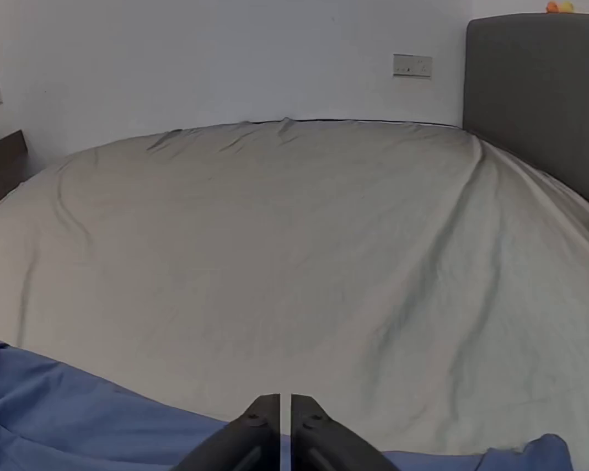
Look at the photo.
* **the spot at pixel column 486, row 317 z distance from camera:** 12.6 inches
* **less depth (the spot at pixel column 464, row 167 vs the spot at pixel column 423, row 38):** The spot at pixel column 464, row 167
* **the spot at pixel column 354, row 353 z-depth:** 11.6 inches
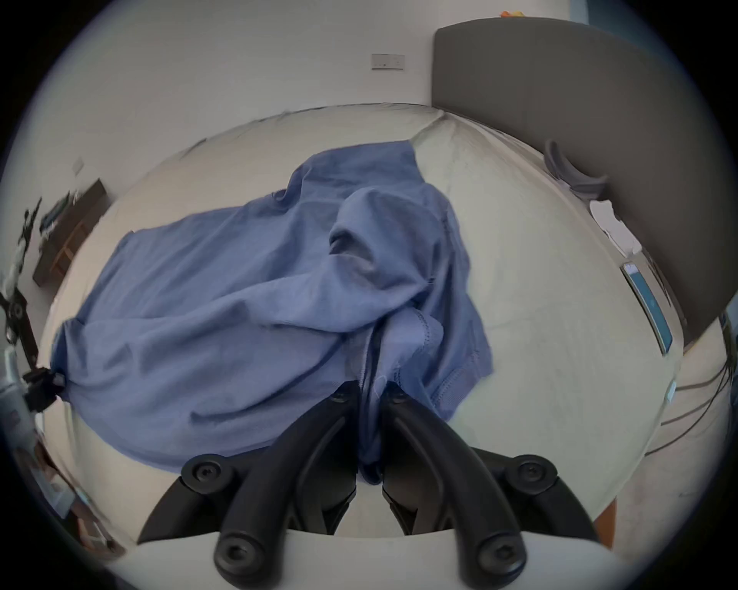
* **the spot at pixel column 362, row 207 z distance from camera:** 6.0 inches
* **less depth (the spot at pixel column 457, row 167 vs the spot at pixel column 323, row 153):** The spot at pixel column 323, row 153
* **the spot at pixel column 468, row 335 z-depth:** 5.7 inches
